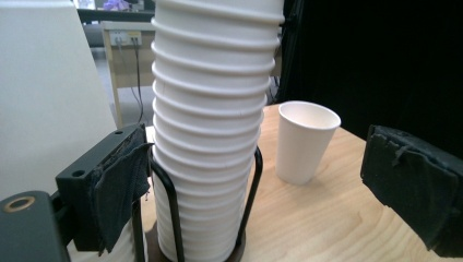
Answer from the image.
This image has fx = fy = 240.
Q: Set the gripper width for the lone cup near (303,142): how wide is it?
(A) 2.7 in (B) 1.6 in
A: A
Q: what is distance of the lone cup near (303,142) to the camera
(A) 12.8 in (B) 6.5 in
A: A
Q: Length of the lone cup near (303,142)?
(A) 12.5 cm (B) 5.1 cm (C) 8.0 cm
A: A
